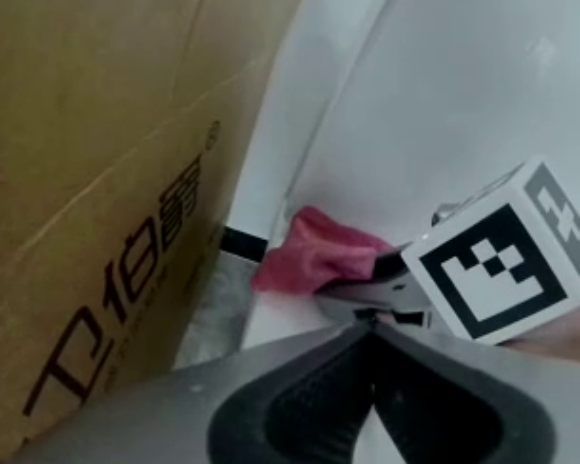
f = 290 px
The distance from the camera to the lid @ (522, 69) is 7 in.
Seen from the camera, the cloth @ (318, 255) lies at a depth of 9 in.
In the real scene, the spot at pixel (463, 236) and the lid @ (522, 69) are separated by 8 in, point to point.
From the camera's viewpoint, the farther of the spot at pixel (504, 19) and the spot at pixel (253, 56) is the spot at pixel (253, 56).
Measured in 3D, the distance from the spot at pixel (185, 385) to the cloth @ (318, 255) is 6 in.
The spot at pixel (185, 385) sits 3 in from the camera.
Relative to the camera, the spot at pixel (303, 31) sits at a depth of 16 in.
The estimated depth of the spot at pixel (463, 236) from the camera is 4 in.
